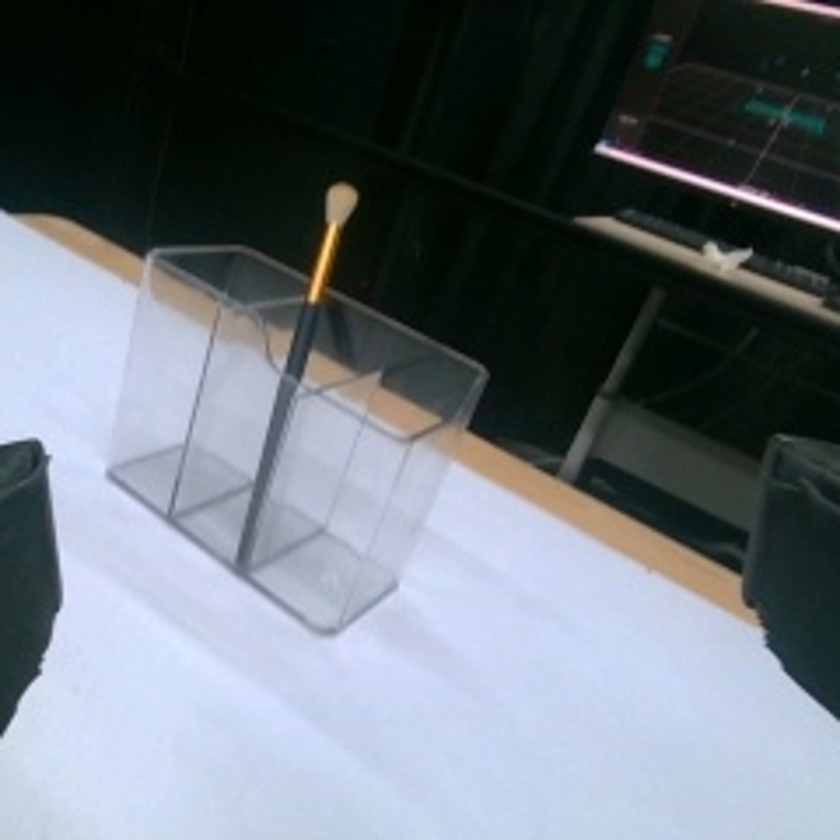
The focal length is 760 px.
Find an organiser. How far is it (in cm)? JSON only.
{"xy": [295, 428], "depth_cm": 26.8}
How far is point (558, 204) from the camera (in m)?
2.013
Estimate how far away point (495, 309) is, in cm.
217.0
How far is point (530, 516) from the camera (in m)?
0.422
